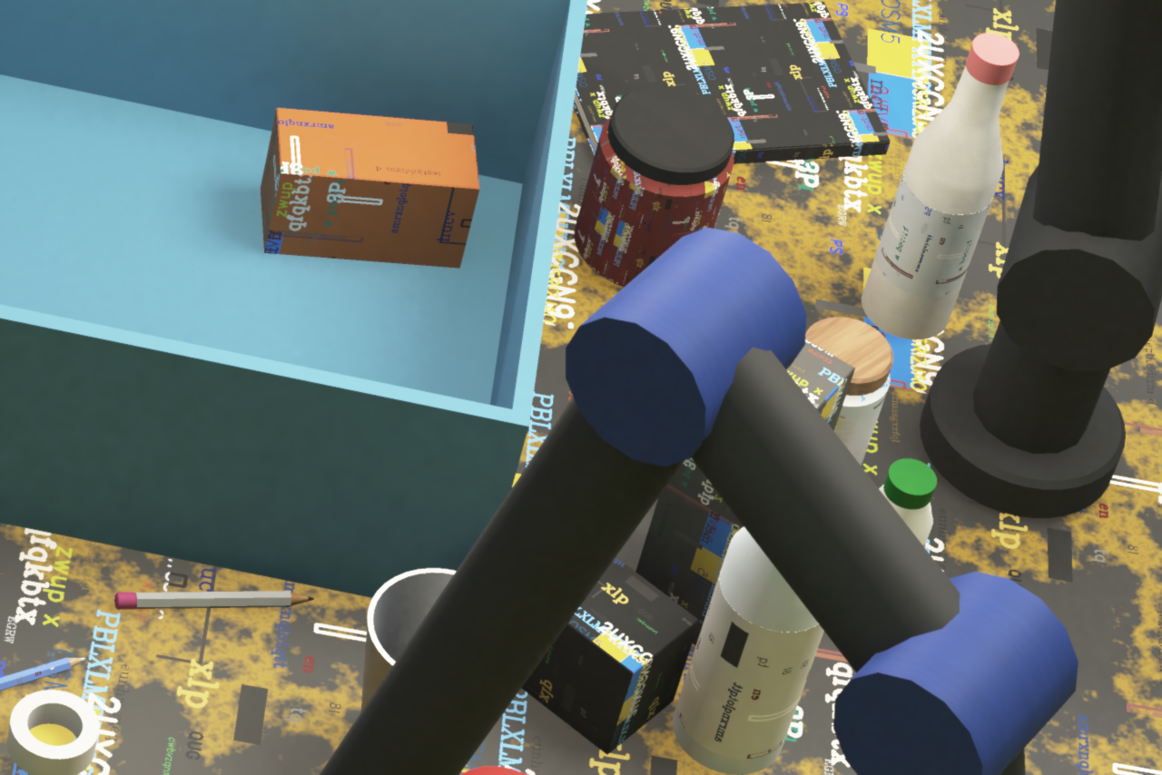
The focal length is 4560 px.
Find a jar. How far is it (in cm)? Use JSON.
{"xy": [653, 180], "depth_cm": 291.2}
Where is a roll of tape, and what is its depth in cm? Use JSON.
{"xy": [56, 713], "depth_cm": 262.4}
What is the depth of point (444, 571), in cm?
261.8
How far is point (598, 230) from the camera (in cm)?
295.7
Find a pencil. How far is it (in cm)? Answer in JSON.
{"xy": [208, 600], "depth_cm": 270.9}
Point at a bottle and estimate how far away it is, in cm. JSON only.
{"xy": [745, 665], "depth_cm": 263.9}
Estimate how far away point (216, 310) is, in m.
2.887
